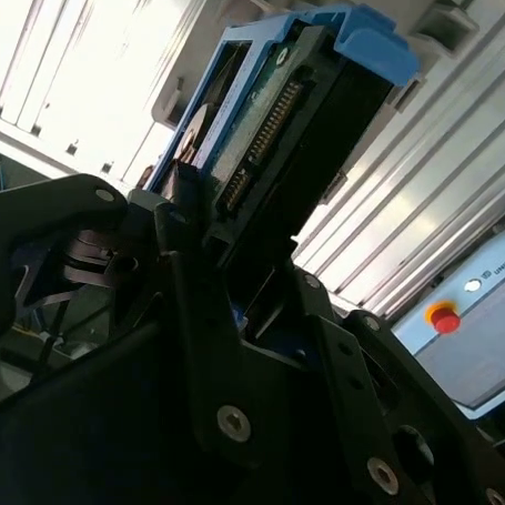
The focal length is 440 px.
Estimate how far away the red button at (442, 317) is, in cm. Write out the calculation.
Physical size ~ 3.0 cm
Edge pixels: (435, 310), (454, 330)
Apparent size = sqrt((454 - 435)**2 + (330 - 310)**2) = 28 px
Depth = focal length * physical size / apparent size = 440 * 3.0 / 28 = 47.1 cm
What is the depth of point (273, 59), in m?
0.14
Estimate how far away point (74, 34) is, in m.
0.40
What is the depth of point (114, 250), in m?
0.11
